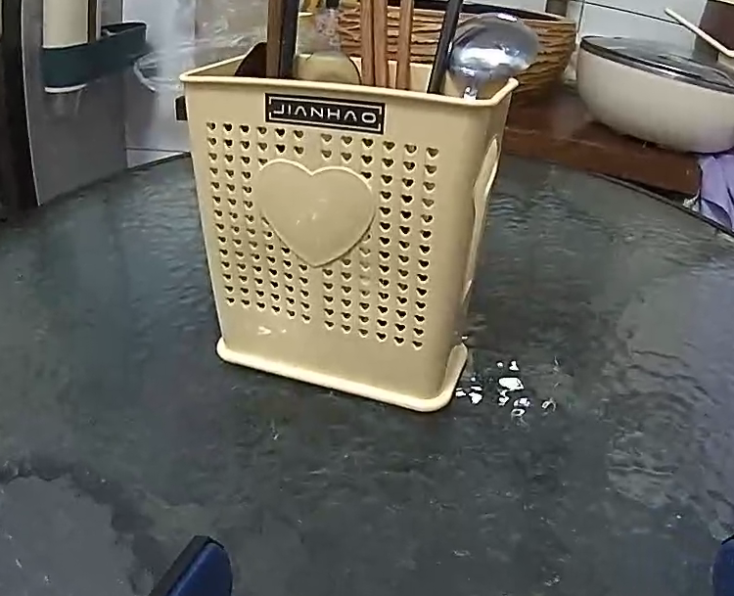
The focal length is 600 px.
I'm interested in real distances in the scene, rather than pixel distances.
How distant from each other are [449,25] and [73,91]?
74.3 centimetres

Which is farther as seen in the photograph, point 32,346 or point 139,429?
point 32,346

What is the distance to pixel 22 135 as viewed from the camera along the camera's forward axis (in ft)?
2.626

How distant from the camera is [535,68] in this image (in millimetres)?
827

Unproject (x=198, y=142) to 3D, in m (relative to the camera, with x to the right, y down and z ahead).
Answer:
(-0.080, -0.073, 0.268)

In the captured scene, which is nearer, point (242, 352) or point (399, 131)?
point (399, 131)

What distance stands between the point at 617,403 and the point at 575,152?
0.539 metres

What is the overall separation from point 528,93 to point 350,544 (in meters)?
0.804

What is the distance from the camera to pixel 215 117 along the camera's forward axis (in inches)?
10.14

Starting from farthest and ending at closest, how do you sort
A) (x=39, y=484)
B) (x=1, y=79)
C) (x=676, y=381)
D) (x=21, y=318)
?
(x=1, y=79), (x=21, y=318), (x=676, y=381), (x=39, y=484)

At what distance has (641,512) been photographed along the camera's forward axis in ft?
0.790

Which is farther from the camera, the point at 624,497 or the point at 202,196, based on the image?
the point at 202,196

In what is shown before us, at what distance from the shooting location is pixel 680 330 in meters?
0.375

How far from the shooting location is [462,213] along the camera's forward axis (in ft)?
0.798

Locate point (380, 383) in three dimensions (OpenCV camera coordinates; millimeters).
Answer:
(6, 43, 304)

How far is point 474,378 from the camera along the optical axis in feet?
1.065

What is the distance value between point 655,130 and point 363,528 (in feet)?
2.353

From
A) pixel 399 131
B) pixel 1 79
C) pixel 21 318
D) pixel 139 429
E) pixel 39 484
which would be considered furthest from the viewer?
pixel 1 79

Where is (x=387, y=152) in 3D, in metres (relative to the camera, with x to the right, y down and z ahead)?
(0.007, -0.058, 0.236)

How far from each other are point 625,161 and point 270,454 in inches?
26.09

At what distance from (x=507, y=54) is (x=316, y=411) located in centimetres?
20.0

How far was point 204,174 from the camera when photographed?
0.276 meters

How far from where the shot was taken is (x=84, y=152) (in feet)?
3.126
